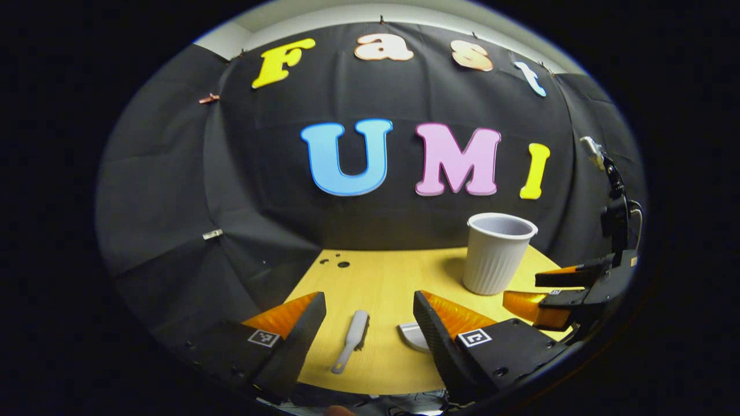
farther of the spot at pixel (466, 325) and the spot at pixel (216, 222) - the spot at pixel (216, 222)
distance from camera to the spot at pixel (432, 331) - 91 mm
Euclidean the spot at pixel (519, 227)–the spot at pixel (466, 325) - 589 mm
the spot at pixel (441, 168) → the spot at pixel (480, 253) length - 369 mm
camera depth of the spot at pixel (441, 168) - 625 mm
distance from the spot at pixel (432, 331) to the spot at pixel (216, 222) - 784 mm
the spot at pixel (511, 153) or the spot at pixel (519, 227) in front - the spot at pixel (519, 227)
